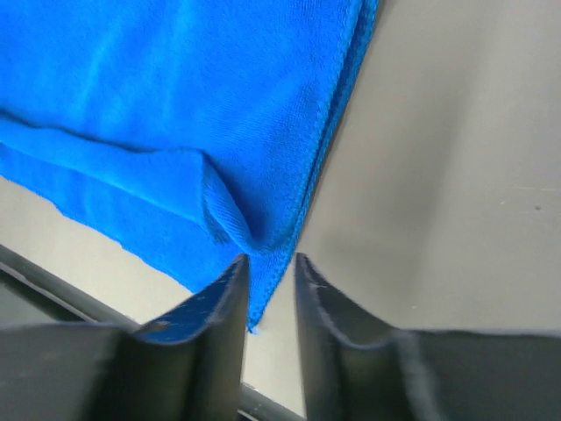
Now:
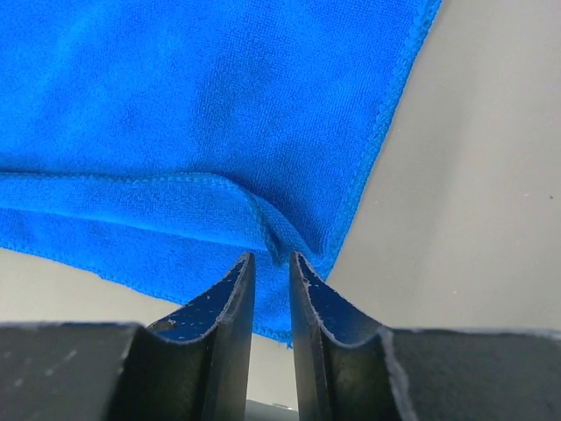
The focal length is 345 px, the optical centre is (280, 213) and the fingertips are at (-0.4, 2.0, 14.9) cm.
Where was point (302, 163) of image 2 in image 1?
[254, 160]
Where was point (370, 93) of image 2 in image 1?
[310, 90]
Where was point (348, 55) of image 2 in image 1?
[291, 53]
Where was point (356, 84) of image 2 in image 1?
[297, 82]
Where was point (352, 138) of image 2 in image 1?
[295, 136]
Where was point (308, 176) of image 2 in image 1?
[260, 172]
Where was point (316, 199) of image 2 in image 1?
[268, 194]
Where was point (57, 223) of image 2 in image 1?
[97, 191]
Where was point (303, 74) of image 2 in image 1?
[250, 74]
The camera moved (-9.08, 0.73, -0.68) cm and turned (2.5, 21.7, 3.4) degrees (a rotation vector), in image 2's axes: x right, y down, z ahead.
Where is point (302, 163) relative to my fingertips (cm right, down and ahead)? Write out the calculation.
In image 1: (254, 160)
Lens distortion: small
Corrected for the turn = (254, 160) rotated by (-2.5, -21.7, -3.4) degrees = (109, 176)
Shift in x = 109 - 302 = -193 px
Pixels from centre = 109 - 280 = -171 px
Depth = (focal length · move right - pixels from centre · move ahead) / shift = (345 · (-9.08) - (-171) · (-0.68)) / (-193) = (-3132.6 - 116.28) / (-193) = -3248.88 / (-193) = 16.8 cm
Right of the camera = (x - centre x) · depth / focal length = (302 - 280) · 16.8 / 345 = 1.1 cm
Down from the camera = (y - centre y) · depth / focal length = (163 - 213) · 16.8 / 345 = -2.4 cm
Offset = (right, down, depth) - fingertips = (1.1, -2.4, 16.8) - (-0.4, 2.0, 14.9) = (1.5, -4.4, 1.9) cm
Between the fingers? no
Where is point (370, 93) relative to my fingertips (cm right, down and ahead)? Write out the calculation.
In image 1: (310, 90)
Lens distortion: small
Corrected for the turn = (310, 90) rotated by (-2.5, -21.7, -3.4) degrees = (170, 104)
Shift in x = 170 - 370 = -200 px
Pixels from centre = 170 - 280 = -110 px
Depth = (focal length · move right - pixels from centre · move ahead) / shift = (345 · (-9.08) - (-110) · (-0.68)) / (-200) = (-3132.6 - 74.8) / (-200) = -3207.4 / (-200) = 16.0 cm
Right of the camera = (x - centre x) · depth / focal length = (370 - 280) · 16.0 / 345 = 4.2 cm
Down from the camera = (y - centre y) · depth / focal length = (93 - 213) · 16.0 / 345 = -5.6 cm
Offset = (right, down, depth) - fingertips = (4.2, -5.6, 16.0) - (-0.4, 2.0, 14.9) = (4.6, -7.6, 1.1) cm
Between the fingers? no
